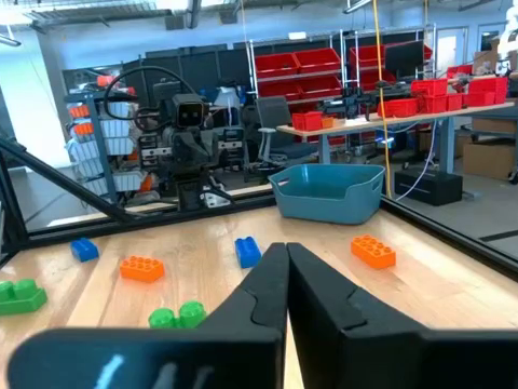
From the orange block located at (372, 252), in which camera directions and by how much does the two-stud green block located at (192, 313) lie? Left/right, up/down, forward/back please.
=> Left by 22.9 cm; down by 4.6 cm; back by 11.4 cm.
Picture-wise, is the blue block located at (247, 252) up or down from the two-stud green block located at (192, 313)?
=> Up.
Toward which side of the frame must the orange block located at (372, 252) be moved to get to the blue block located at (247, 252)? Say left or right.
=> Left.
